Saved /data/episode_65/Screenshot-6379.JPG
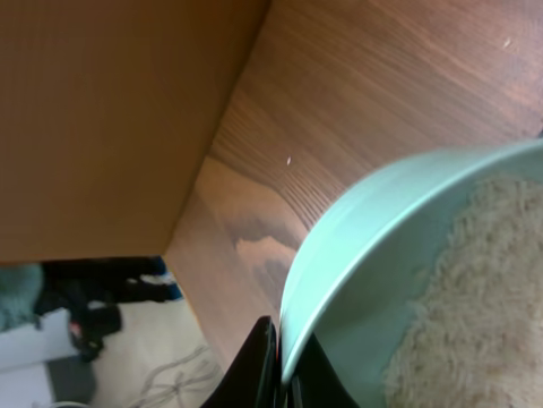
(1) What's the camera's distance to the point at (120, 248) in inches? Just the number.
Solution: 20.2
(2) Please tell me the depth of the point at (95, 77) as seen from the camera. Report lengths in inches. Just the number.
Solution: 13.5
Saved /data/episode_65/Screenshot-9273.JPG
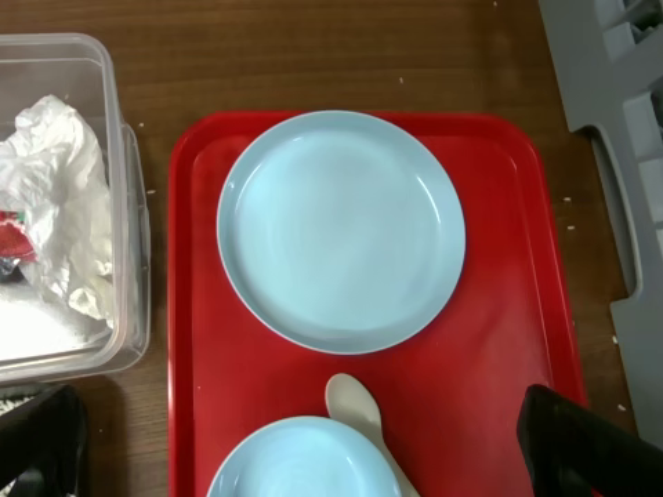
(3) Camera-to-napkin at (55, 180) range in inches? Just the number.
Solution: 9.9
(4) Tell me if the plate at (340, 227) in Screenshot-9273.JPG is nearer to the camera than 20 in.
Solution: yes
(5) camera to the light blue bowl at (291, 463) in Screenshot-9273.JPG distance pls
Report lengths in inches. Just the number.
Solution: 11.6
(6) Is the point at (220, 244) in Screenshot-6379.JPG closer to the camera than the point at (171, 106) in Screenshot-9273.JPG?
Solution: no
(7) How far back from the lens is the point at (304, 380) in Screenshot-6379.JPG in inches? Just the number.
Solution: 2.5
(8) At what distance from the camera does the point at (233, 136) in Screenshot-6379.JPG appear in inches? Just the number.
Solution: 16.4
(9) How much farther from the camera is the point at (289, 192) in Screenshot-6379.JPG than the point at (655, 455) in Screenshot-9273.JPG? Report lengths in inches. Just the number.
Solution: 11.4
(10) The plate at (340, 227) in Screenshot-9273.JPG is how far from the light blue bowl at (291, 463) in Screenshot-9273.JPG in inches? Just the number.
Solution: 6.7
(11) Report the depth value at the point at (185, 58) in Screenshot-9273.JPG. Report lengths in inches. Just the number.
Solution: 14.3
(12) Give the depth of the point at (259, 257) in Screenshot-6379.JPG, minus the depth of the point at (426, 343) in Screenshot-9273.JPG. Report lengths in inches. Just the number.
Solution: 2.1
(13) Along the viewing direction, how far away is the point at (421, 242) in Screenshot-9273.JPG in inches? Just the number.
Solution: 14.0
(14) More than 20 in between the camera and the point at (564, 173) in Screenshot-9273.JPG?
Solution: no
